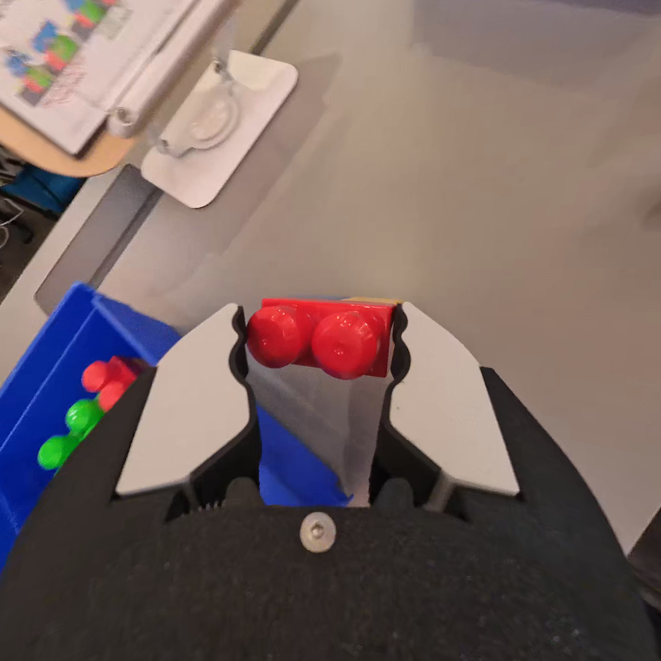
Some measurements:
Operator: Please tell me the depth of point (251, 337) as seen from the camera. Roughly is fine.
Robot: 13 centimetres
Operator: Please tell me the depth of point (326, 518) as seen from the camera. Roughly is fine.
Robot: 5 centimetres
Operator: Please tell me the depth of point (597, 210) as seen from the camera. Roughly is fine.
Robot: 24 centimetres
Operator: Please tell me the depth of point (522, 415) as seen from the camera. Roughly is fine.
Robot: 8 centimetres
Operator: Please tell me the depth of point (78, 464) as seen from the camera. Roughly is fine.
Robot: 6 centimetres
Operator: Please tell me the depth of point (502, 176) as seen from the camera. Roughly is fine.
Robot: 27 centimetres
